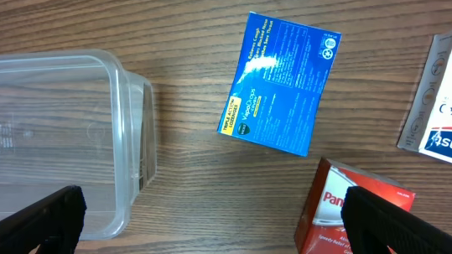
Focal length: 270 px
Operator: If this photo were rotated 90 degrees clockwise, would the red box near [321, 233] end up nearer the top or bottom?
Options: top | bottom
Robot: bottom
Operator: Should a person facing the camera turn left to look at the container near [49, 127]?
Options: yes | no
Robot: no
